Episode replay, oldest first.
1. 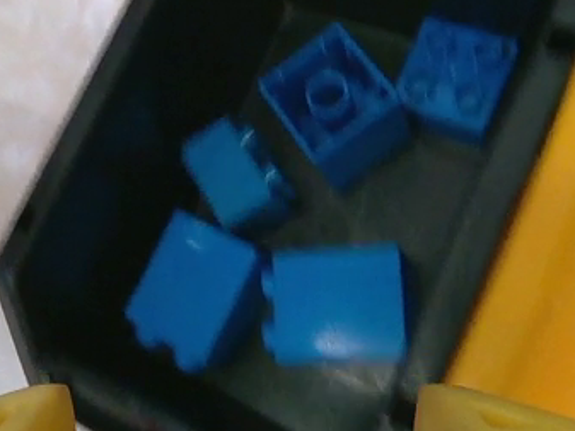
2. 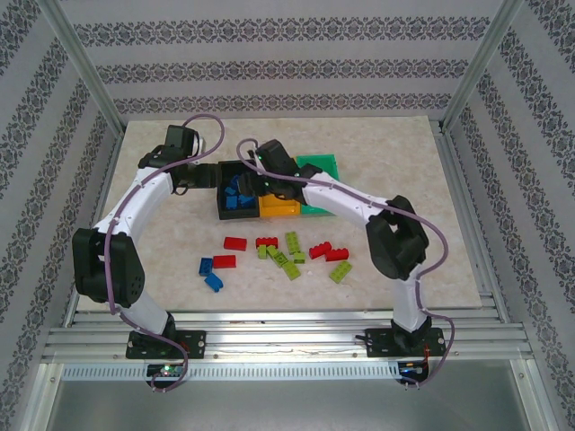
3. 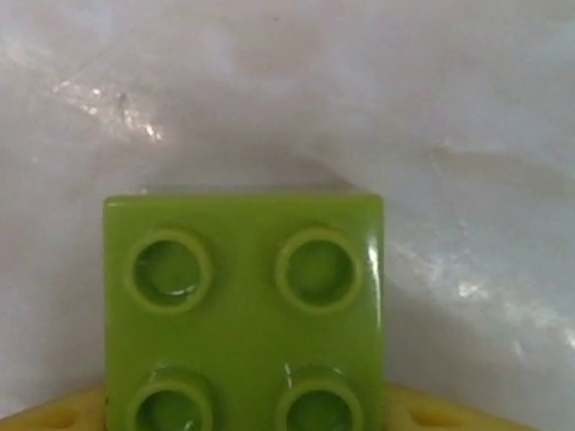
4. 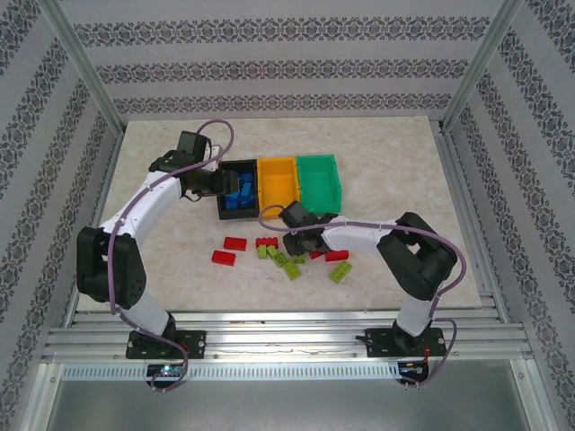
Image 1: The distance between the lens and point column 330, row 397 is 225 mm.
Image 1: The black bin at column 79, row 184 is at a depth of 189 mm.
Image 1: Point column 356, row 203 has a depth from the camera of 237 mm.
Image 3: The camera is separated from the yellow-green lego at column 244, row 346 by 76 mm.
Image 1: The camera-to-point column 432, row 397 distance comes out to 89 mm.
